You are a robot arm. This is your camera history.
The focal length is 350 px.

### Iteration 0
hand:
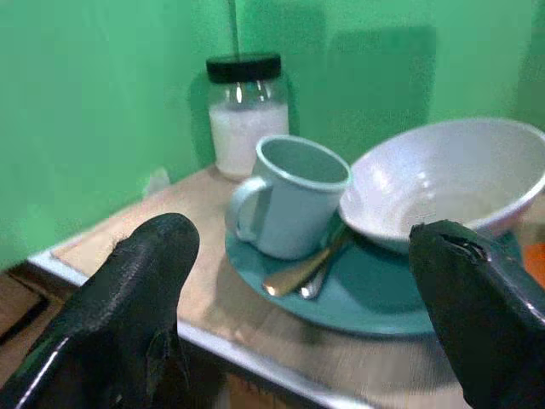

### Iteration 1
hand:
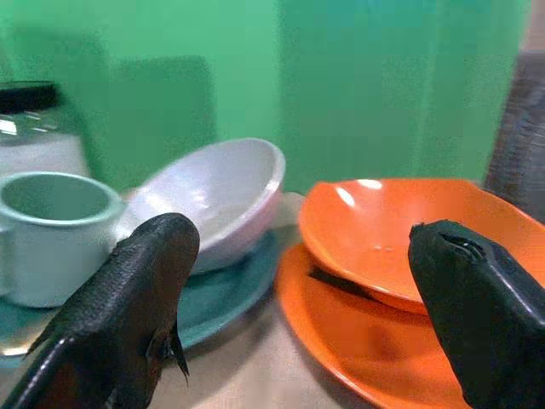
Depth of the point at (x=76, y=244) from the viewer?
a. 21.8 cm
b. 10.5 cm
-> a.
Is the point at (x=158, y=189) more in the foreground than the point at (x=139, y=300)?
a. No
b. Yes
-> a.
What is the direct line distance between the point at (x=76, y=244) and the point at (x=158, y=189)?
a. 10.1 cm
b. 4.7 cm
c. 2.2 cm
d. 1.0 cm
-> a.
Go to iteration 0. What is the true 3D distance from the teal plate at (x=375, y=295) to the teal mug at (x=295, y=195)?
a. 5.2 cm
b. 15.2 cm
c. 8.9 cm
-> c.
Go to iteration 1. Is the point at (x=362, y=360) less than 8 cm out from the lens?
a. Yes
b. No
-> b.
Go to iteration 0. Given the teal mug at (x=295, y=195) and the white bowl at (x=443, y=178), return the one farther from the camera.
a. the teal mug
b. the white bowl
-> b.
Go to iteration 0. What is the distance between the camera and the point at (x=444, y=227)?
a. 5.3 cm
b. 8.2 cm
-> b.
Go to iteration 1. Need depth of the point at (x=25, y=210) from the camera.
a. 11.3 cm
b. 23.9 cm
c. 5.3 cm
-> b.
